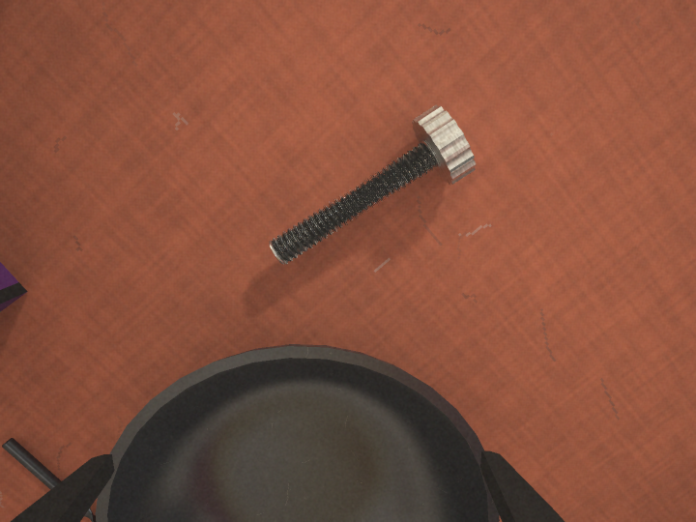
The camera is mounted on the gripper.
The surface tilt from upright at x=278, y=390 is 69°.
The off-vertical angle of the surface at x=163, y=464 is 43°.
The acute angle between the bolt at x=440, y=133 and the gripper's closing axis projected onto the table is 32°.
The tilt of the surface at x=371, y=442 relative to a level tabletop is 0°.
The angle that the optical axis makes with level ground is 76°.
